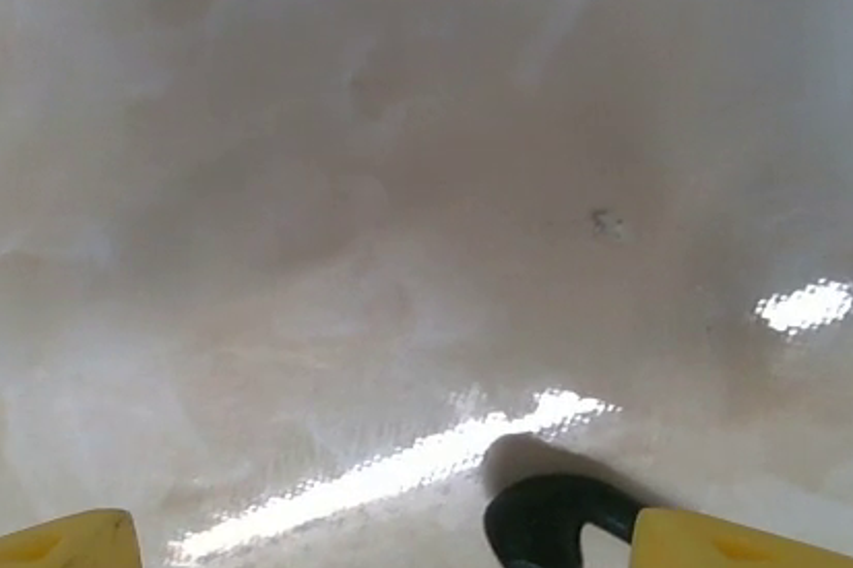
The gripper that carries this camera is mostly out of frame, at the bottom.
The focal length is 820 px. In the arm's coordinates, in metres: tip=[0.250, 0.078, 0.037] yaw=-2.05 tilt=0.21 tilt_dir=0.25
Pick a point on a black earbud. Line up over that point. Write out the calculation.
Black earbud: at (546, 529)
Where the gripper would land: (412, 420)
Offset right in the image ≈ 0.020 m
Offset up in the image ≈ -0.014 m
Image right, in the arm's axes = (cos(yaw), sin(yaw)) = (cos(-2.05), sin(-2.05)) = (-0.461, -0.887)
Image up, in the arm's axes = (-sin(yaw), cos(yaw)) = (0.887, -0.461)
Move = offset right × image right + offset up × image up = 0.020 × (-0.461, -0.887) + (-0.014) × (0.887, -0.461) = (-0.022, -0.011) m
New position = tip + move = (0.250, 0.078) + (-0.022, -0.011) = (0.228, 0.067) m
Distance to move = √((-0.022)² + (-0.011)²) = 0.025 m
Lined up before moving (within 0.02 m)? 0.025 ≥ 0.02, so no
